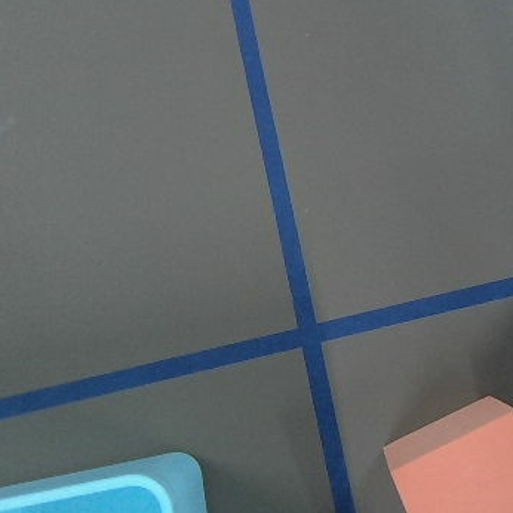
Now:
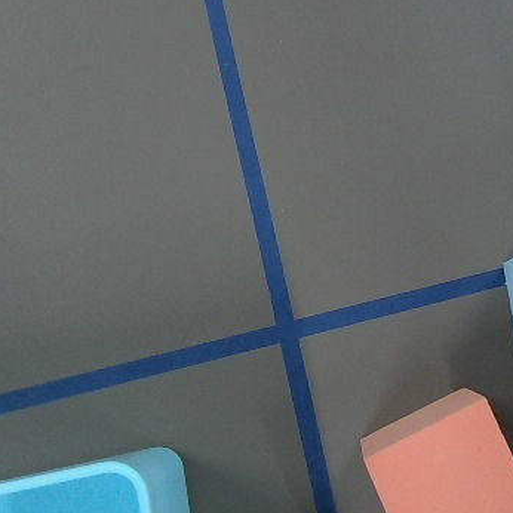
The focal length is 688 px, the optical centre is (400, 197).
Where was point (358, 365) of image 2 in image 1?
[381, 371]
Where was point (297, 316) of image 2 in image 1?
[319, 319]
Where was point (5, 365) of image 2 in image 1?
[19, 365]
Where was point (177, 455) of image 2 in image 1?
[197, 463]
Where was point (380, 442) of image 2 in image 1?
[406, 452]
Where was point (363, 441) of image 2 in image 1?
[387, 449]
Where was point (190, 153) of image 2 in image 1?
[211, 149]
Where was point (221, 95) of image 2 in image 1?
[244, 90]
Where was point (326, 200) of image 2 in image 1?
[351, 201]
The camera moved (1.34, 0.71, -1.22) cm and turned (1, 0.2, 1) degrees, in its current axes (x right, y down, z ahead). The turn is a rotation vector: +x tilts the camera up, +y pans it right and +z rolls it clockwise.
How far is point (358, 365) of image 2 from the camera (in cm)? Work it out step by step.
Same point in image 1: (381, 371)
Lens distortion: small
Corrected for the turn = (381, 371) rotated by (-1, -0.2, -1) degrees = (382, 384)
Shift in x = 382 - 358 = 24 px
Pixels from centre = 382 - 400 = -18 px
Depth = (focal length * move right - pixels from centre * move ahead) / shift = (688 * 1.34 - (-18) * (-1.22)) / 24 = (921.92 - 21.96) / 24 = 899.96 / 24 = 37.5 cm
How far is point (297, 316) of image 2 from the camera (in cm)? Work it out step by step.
Same point in image 1: (319, 319)
Lens distortion: small
Corrected for the turn = (319, 319) rotated by (-1, -0.2, -1) degrees = (319, 333)
Shift in x = 319 - 297 = 22 px
Pixels from centre = 319 - 400 = -81 px
Depth = (focal length * move right - pixels from centre * move ahead) / shift = (688 * 1.34 - (-81) * (-1.22)) / 22 = (921.92 - 98.82) / 22 = 823.1 / 22 = 37.4 cm
